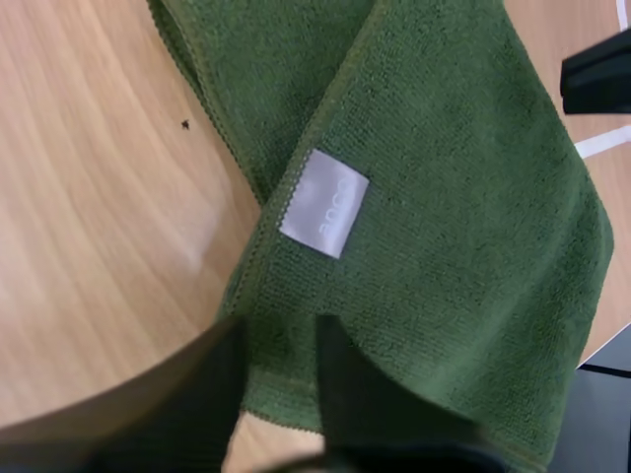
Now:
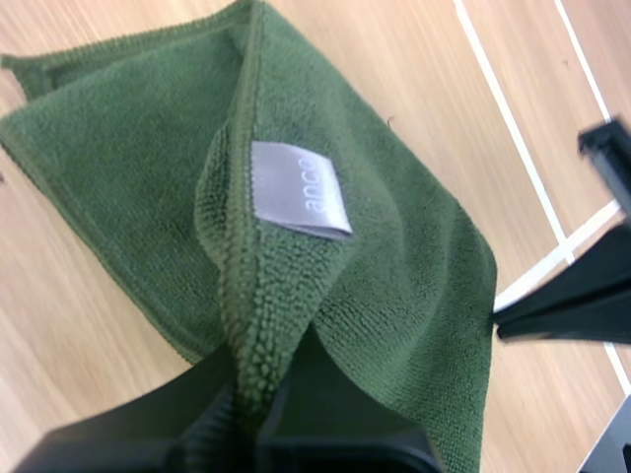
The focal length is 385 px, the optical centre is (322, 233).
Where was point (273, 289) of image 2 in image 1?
moved
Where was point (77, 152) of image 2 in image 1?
moved
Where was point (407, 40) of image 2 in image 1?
out of view
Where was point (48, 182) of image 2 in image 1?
moved
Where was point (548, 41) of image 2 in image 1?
out of view
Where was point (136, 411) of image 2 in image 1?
on the gripper
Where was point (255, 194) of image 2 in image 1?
moved
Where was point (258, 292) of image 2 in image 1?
moved
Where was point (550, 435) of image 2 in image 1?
hidden
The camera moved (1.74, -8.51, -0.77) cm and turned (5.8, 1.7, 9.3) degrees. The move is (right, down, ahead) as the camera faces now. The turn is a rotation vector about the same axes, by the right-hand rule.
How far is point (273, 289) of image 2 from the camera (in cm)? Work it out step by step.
Same point in image 1: it moved, so can't triangulate
Depth ≈ 9.4 cm
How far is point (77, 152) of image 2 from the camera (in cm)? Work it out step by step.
Same point in image 1: it moved, so can't triangulate
Depth ≈ 14.4 cm
